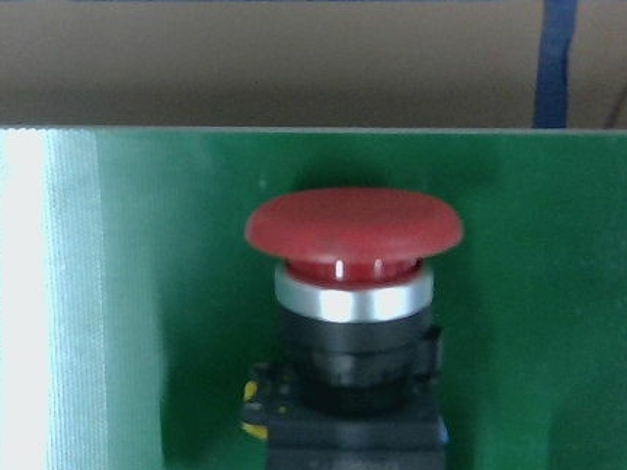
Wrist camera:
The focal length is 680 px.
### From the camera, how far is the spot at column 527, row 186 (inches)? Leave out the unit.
5.7

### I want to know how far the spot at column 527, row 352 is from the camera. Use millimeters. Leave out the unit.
152

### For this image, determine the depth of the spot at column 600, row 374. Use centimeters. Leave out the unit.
15.2

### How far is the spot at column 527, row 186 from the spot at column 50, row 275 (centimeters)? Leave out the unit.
10.5

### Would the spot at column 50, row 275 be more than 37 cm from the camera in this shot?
nope

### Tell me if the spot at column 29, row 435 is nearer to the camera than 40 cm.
yep

